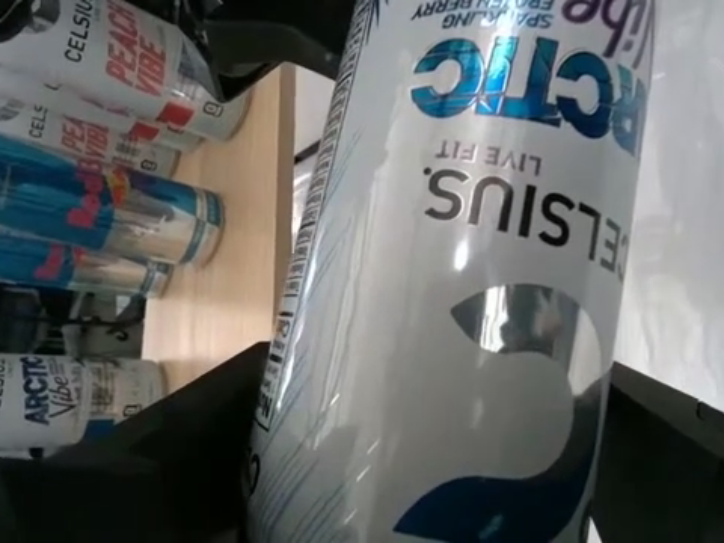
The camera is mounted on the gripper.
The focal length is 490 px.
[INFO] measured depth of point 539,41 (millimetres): 71
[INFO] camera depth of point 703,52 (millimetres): 254
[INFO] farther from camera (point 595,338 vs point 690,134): point 690,134
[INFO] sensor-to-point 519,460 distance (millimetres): 64
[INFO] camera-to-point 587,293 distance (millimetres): 69
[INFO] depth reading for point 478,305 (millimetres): 66
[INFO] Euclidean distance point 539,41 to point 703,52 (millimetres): 252
